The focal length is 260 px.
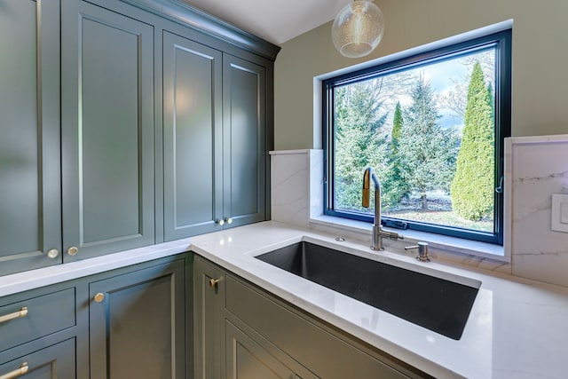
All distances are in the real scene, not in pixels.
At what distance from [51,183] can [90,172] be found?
0.14m

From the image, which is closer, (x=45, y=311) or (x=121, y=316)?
(x=45, y=311)

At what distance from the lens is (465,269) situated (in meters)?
1.04

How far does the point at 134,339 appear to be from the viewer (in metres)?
1.20

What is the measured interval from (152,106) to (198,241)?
0.74 m

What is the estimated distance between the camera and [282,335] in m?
0.87

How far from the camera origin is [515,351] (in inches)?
22.6

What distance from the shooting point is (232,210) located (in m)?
1.73

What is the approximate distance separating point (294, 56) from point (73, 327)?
6.21ft

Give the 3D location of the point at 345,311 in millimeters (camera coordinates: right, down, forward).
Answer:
(173, 342, 730)

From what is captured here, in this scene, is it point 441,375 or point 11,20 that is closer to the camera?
point 441,375

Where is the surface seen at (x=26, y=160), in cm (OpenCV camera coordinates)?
(-101, -11, 102)

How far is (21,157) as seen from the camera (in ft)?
3.31

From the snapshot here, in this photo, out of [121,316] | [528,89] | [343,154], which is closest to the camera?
[528,89]

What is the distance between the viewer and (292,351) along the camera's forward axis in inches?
33.0

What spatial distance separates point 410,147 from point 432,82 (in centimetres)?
33

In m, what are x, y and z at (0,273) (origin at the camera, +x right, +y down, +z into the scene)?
(-1.05, 0.31, 0.96)

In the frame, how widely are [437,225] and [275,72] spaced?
58.5 inches

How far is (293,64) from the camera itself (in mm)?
1818

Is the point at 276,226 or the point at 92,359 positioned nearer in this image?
the point at 92,359

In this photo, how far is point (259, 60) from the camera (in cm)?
184

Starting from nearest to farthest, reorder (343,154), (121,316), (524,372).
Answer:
(524,372) → (121,316) → (343,154)

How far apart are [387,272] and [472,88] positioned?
92cm
